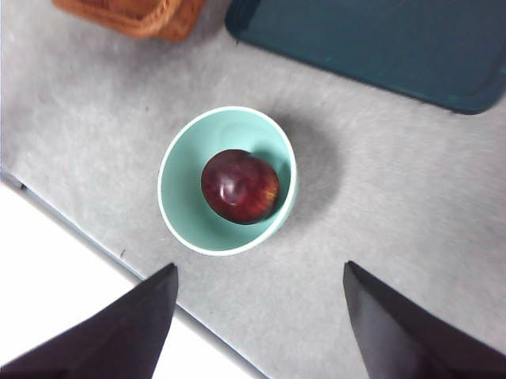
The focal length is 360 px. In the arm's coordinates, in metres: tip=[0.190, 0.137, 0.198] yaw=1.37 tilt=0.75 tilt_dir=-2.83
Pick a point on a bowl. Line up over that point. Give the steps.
Bowl: pixel (183, 214)
Going straight down, the gripper lands at: (352, 282)
Offset right in the image ~ -0.131 m
Offset up in the image ~ 0.055 m
Image right, in the arm's axes = (cos(yaw), sin(yaw)) = (cos(1.37), sin(1.37)) = (0.199, 0.980)
Image up, in the arm's axes = (-sin(yaw), cos(yaw)) = (-0.980, 0.199)
Move = offset right * image right + offset up * image up = -0.131 * (0.199, 0.980) + 0.055 * (-0.980, 0.199) = (-0.080, -0.117) m
Target = tip + move = (0.190, 0.137) + (-0.080, -0.117) = (0.110, 0.020) m
Length of the move = sqrt((-0.080)**2 + (-0.117)**2) = 0.142 m
Lined up to begin with (within 0.02 m)? 0.142 >= 0.02, so no
